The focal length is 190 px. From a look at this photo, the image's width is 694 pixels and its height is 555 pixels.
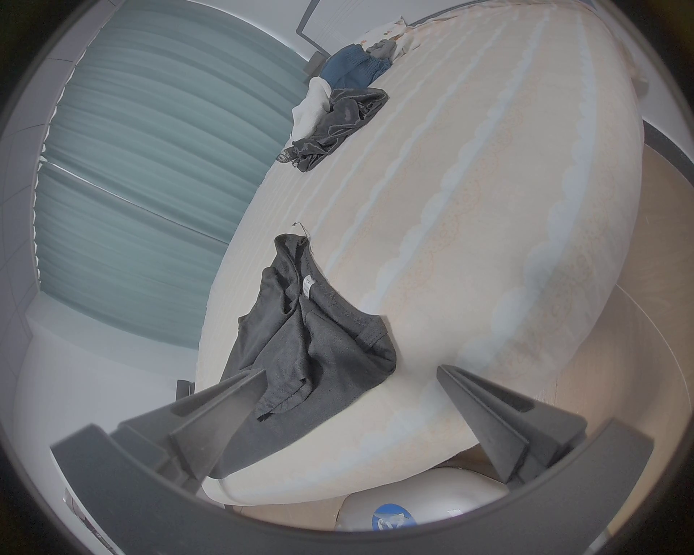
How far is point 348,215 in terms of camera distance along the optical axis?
200 millimetres

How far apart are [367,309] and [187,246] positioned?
194.6 centimetres

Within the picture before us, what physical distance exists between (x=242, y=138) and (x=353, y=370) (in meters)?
1.765

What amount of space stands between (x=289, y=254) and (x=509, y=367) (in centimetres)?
23.6

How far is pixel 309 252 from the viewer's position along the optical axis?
23.5 centimetres

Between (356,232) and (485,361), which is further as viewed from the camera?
(356,232)

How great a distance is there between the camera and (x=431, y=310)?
10.4 centimetres

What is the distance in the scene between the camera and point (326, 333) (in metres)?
0.144

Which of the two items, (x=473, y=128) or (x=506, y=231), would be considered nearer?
(x=506, y=231)

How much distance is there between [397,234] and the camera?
141mm

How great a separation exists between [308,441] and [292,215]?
1.134ft

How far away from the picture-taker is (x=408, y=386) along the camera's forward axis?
0.323 feet

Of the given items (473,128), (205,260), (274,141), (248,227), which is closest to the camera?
(473,128)

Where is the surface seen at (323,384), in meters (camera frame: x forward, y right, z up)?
(0.139, -0.019, -0.087)

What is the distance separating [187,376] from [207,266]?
1.413 meters

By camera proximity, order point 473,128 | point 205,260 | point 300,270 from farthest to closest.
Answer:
point 205,260 → point 300,270 → point 473,128

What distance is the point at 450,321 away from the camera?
0.094m

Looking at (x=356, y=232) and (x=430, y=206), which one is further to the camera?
(x=356, y=232)

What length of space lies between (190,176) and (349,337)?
1.808 m

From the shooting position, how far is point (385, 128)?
8.28 inches

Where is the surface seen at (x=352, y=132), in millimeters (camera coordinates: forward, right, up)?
(276, 10, 254)

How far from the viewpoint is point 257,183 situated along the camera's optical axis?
140.1 centimetres

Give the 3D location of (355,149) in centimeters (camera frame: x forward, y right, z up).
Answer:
(24.9, 1.4, 19.3)
